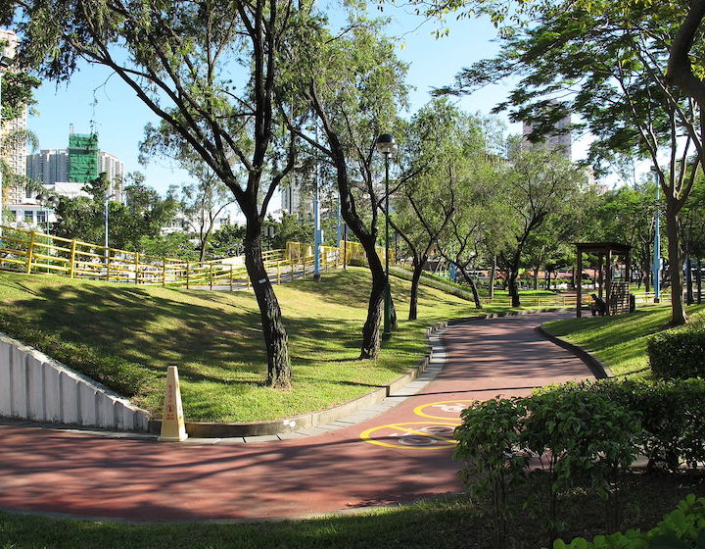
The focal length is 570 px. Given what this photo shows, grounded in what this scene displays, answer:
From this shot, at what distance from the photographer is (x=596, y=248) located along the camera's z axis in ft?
84.6

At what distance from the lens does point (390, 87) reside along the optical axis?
1670 centimetres

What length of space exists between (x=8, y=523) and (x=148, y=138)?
42.0 ft

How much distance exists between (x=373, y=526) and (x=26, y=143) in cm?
2726

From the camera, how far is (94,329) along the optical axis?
12.3 meters

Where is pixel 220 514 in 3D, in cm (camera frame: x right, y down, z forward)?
(-122, 221, 530)

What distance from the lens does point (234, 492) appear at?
19.4 feet

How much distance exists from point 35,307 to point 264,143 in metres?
6.17

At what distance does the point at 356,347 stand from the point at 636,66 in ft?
33.7

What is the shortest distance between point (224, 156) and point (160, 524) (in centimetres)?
767

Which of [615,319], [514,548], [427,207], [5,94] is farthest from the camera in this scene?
[427,207]

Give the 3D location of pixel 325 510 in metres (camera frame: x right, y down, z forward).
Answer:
(-0.25, 2.21, 5.38)

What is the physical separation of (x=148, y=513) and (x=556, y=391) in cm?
382

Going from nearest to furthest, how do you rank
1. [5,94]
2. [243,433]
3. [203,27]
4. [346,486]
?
[346,486], [243,433], [203,27], [5,94]

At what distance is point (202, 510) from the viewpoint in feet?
17.7

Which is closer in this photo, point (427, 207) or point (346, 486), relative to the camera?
point (346, 486)

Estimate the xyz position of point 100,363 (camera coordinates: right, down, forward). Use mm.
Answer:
(-4456, 1566, 10148)

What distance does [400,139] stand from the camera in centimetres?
1844

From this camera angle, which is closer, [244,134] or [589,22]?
[589,22]

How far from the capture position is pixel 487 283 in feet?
222

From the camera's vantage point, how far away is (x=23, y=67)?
410 inches

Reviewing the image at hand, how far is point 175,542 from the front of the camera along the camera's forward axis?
429cm

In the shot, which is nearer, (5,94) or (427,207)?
(5,94)
